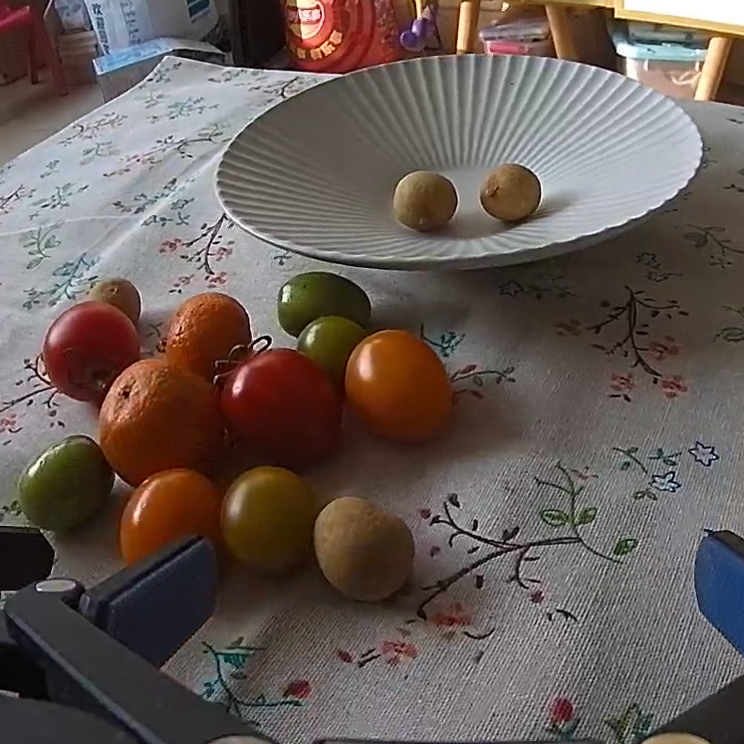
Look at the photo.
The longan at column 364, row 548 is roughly 2.5 cm across.
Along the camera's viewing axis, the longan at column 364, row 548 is 17.5 cm out.
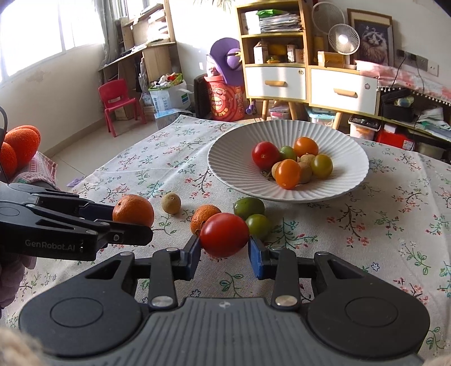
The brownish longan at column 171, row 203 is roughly 2.6 cm across.
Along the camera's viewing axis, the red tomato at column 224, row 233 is 13.5 cm out.
